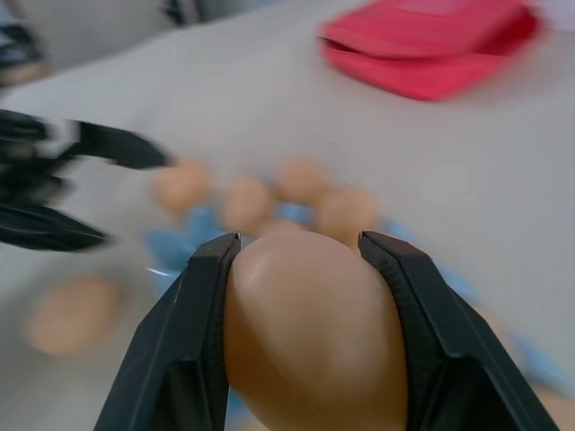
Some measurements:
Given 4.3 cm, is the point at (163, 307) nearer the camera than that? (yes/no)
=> No.
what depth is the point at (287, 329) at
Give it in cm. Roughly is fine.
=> Depth: 7 cm.
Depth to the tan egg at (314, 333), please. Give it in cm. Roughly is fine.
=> The depth is 7 cm.
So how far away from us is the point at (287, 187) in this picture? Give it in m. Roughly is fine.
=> Depth: 0.25 m.
